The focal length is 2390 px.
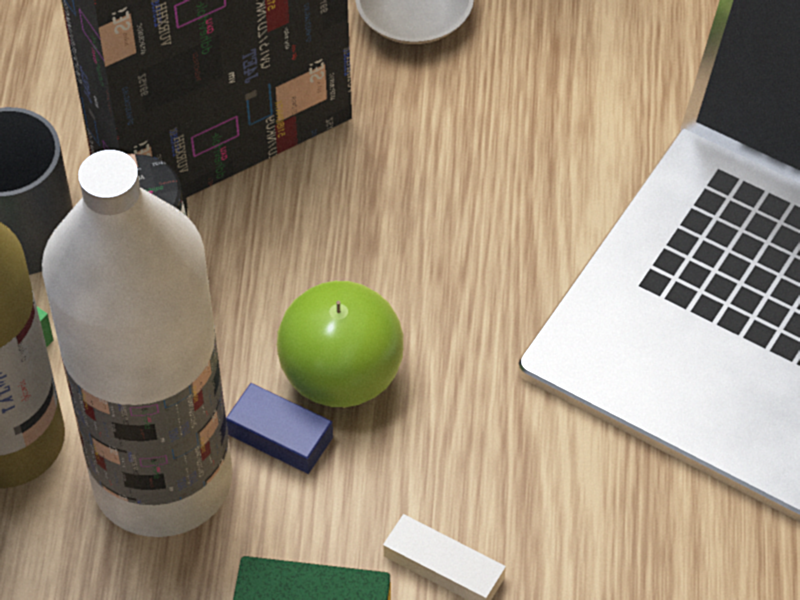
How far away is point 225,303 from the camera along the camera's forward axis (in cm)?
155.7

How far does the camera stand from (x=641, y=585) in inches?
56.74

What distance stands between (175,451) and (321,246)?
24.6cm

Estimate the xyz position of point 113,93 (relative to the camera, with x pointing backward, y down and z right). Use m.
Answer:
(-1.479, -0.128, -0.177)

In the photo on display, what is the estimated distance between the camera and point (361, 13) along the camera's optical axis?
5.466 feet

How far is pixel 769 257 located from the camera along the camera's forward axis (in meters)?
1.559

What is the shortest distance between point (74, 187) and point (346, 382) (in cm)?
26.9

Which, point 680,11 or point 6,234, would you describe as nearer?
point 6,234

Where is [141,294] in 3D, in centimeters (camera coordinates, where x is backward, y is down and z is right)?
(-126.1, -0.3, -13.6)

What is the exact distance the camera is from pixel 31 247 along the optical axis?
5.076ft

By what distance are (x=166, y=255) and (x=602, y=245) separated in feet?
1.302

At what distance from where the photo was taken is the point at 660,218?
62.13 inches

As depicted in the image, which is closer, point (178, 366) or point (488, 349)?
point (178, 366)

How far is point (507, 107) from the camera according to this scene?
1646 mm

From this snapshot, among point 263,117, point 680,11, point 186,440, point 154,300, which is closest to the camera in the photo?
point 154,300

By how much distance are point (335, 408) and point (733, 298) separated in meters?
0.267

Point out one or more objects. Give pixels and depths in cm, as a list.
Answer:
- block (443, 560): 143.5 cm

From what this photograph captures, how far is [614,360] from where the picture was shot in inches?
59.70
